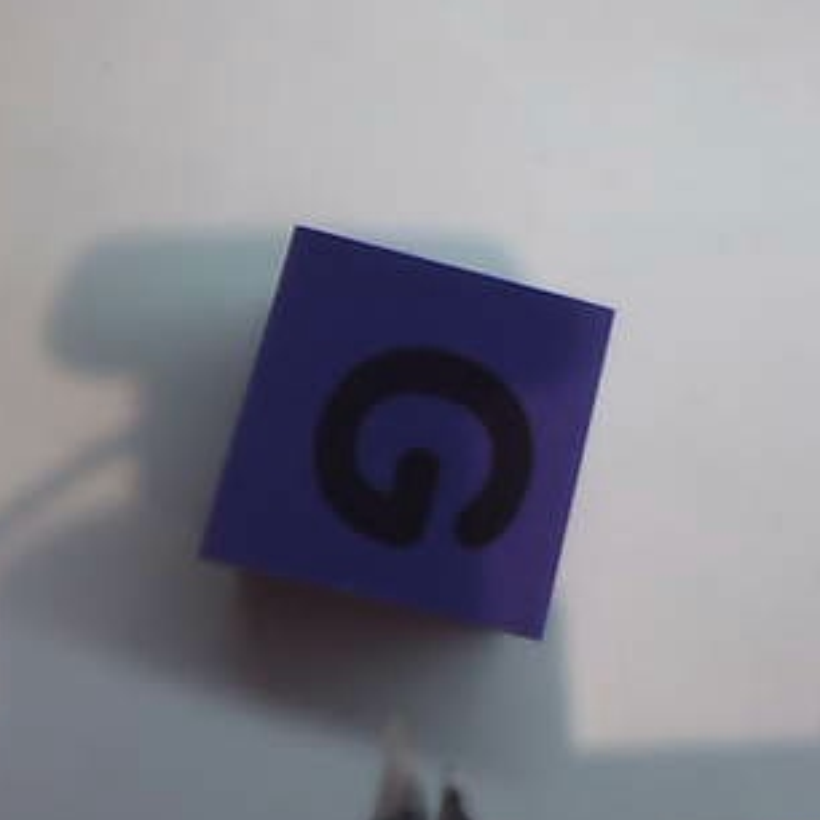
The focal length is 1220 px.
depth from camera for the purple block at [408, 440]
It's 17.9 cm away.
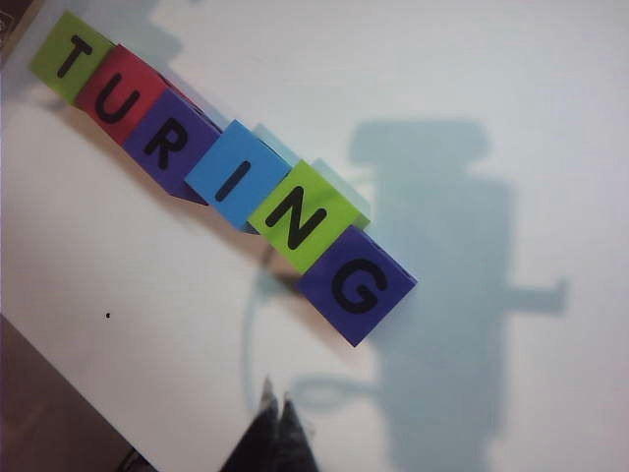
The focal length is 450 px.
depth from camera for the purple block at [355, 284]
It's 25.4 cm away.
